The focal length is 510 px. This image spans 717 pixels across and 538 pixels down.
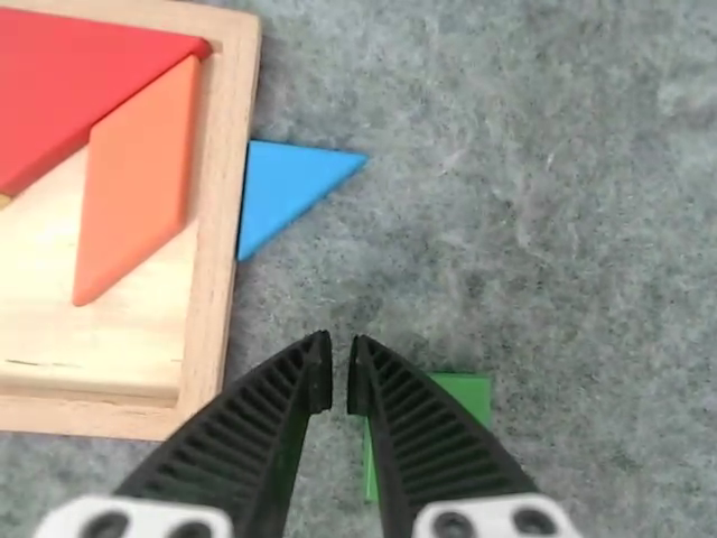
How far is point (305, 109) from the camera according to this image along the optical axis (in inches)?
6.11

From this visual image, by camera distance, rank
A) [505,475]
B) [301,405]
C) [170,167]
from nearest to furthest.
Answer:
[505,475], [301,405], [170,167]

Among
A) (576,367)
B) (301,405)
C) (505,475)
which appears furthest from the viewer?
(576,367)

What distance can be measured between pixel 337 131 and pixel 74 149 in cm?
7.5

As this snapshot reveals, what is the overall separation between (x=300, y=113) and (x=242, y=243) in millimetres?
44

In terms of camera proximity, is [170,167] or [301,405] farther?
[170,167]

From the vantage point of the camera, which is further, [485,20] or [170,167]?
[485,20]

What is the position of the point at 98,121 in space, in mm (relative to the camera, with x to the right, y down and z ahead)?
(-70, -39, 140)

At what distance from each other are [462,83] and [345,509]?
0.439 ft

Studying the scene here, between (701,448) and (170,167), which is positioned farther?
(701,448)

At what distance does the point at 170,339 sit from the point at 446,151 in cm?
9.9

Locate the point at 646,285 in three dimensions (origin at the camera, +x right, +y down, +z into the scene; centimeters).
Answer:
(9.3, 0.7, 16.2)

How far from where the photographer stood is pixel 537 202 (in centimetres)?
16.0

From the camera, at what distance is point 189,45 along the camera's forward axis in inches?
5.57

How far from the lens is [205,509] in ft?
0.242

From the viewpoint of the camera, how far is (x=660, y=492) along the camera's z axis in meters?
0.162

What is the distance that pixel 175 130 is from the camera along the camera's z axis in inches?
5.53

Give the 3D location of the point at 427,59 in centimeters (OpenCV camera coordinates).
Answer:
(2.3, -6.3, 15.9)

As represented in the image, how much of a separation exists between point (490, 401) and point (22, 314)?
13.8 cm

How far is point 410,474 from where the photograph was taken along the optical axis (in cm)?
8.5

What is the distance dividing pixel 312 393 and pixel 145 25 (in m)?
0.110

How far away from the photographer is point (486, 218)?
158 mm

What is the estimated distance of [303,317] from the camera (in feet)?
0.502
